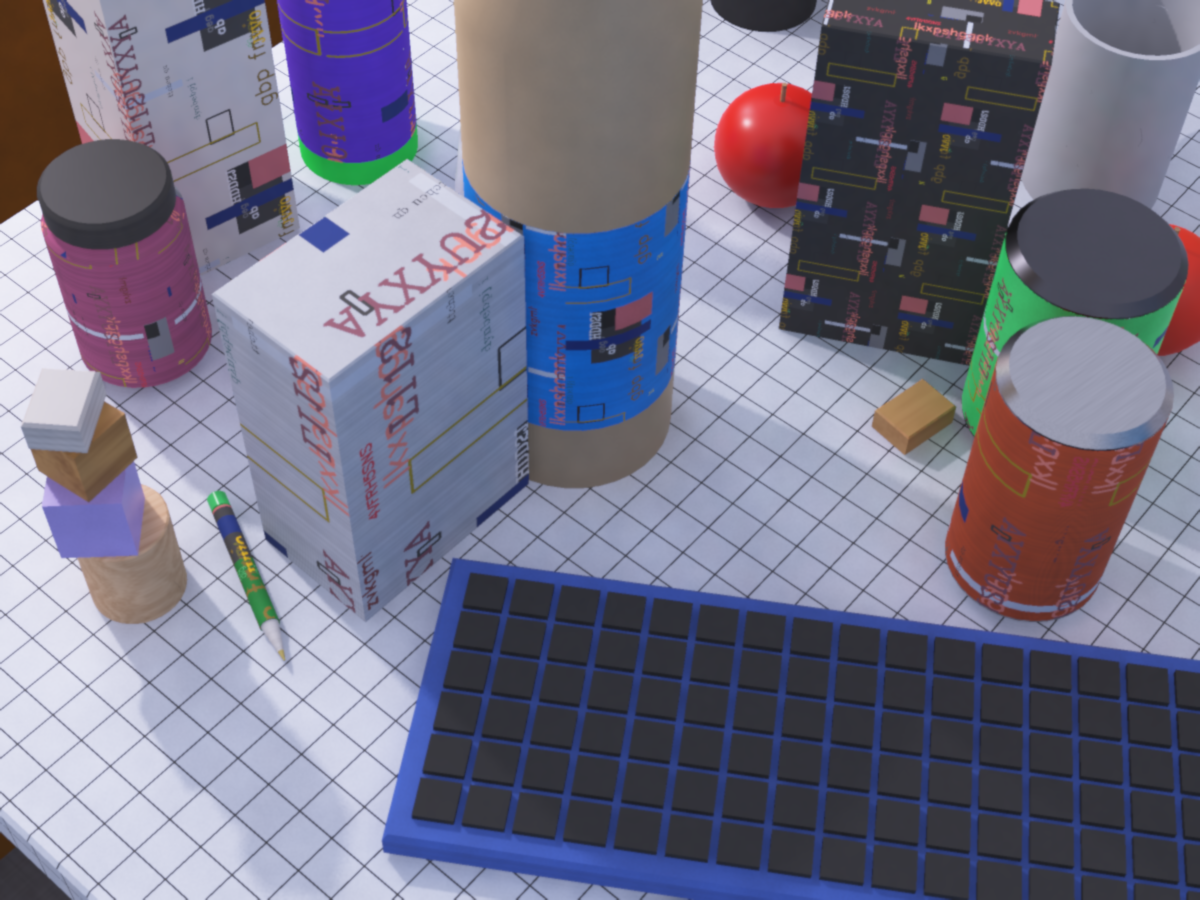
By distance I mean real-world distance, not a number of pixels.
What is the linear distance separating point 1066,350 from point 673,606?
0.605 feet

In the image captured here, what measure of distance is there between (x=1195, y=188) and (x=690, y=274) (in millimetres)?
267

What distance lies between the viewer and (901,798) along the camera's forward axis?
67.4 cm

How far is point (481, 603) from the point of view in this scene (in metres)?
0.722

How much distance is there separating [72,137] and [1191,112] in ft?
2.247

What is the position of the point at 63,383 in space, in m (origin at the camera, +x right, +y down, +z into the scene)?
(-0.196, -0.024, 0.653)

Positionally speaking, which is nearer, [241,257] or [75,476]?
[75,476]

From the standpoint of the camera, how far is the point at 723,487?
30.80 inches

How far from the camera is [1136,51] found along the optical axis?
0.883 metres

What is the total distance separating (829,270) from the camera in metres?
0.803

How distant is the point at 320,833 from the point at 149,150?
29.7 centimetres

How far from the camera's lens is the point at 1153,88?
2.692ft

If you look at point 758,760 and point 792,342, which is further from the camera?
point 792,342

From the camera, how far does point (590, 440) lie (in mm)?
755

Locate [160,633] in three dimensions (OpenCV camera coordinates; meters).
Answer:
(-0.180, 0.075, 0.730)

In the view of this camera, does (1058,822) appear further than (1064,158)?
No

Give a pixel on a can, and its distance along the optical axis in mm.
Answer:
(1055, 466), 659 mm

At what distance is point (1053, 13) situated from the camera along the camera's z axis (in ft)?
2.329

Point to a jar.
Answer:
(124, 262)
